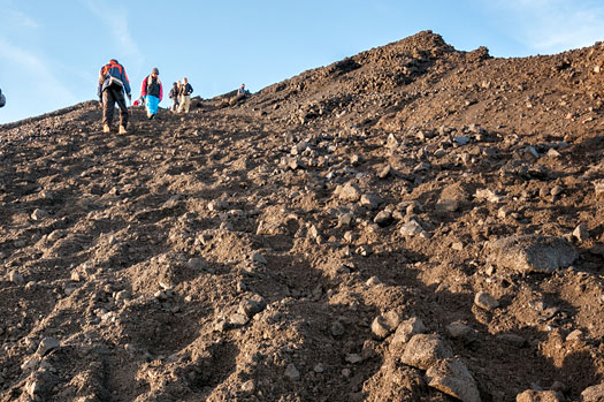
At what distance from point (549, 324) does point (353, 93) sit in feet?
41.9

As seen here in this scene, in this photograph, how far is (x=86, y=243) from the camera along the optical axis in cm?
579

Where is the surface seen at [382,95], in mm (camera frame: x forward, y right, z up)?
(14967, 1964, 2640)

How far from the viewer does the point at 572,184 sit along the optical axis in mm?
5709

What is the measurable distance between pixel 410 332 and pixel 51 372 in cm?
233

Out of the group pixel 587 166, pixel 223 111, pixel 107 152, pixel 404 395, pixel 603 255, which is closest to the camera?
pixel 404 395

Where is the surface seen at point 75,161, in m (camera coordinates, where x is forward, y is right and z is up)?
(9.79, -4.03, 0.69)

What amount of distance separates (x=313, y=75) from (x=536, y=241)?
16.4m

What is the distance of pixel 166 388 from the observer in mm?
3297

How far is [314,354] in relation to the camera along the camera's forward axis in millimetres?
3610

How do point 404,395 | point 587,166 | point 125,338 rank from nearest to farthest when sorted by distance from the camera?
point 404,395, point 125,338, point 587,166

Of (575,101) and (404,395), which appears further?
(575,101)

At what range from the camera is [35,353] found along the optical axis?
3.72m

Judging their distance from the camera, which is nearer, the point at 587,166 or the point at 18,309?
the point at 18,309

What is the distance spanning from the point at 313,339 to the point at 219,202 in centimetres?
309

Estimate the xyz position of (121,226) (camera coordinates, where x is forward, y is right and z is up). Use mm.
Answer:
(6230, -2045, -288)

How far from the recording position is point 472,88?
44.2 feet

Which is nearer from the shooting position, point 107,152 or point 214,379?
point 214,379

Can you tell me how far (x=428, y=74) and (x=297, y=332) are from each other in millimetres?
13858

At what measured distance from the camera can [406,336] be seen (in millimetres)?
3686

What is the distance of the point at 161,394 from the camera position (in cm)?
324

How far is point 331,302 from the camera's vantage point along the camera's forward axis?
14.0 ft

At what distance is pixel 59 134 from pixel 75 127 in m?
1.03
